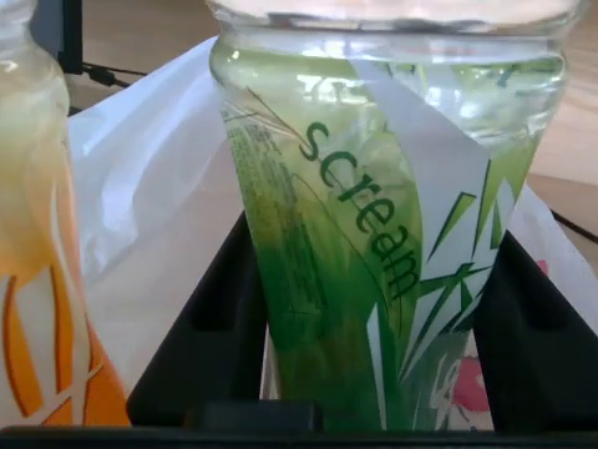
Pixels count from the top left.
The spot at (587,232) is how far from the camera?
311 mm

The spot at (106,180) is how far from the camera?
182 mm

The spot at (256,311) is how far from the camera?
91 mm

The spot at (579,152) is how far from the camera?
368 mm

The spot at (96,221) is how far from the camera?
178 mm

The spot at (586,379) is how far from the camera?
66 mm

